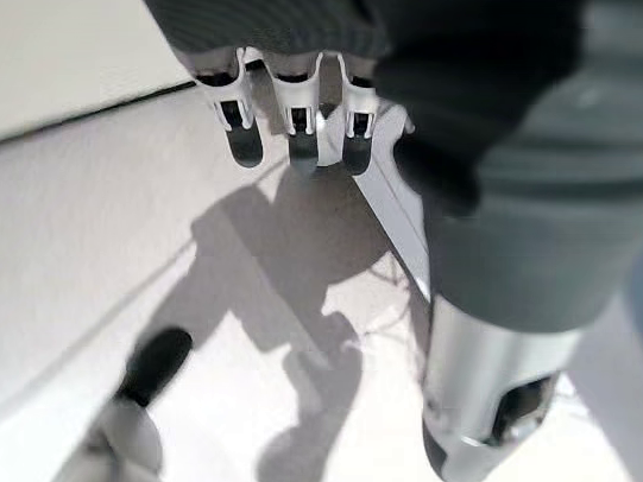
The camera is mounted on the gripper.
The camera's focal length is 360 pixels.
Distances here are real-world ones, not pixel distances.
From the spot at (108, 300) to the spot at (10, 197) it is 20 cm.
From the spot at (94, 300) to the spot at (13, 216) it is 16 cm.
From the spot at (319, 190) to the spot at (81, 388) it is 51 cm.
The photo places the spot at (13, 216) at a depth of 55 cm.
